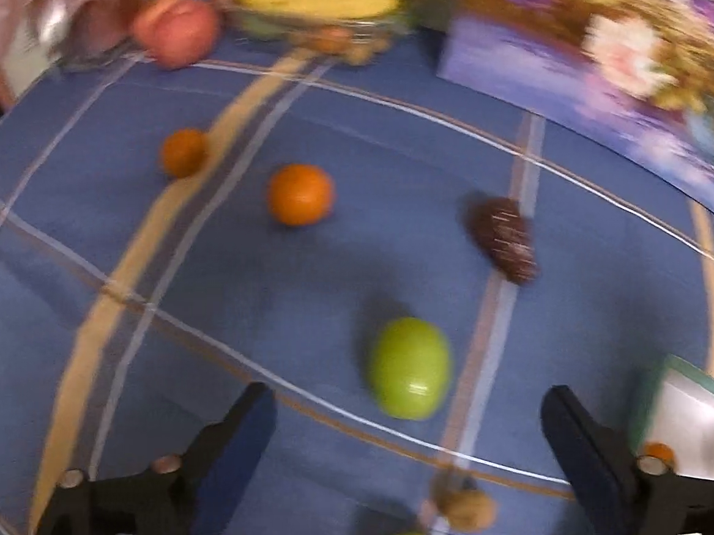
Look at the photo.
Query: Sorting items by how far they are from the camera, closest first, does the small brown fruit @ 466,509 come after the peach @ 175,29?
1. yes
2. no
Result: 2
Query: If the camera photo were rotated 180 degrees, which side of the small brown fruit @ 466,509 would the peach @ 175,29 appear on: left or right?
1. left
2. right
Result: 2
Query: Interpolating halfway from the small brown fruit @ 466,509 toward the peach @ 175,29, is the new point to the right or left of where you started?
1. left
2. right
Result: 1
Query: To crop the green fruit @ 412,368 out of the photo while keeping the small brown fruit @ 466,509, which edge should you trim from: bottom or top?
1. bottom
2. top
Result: 2
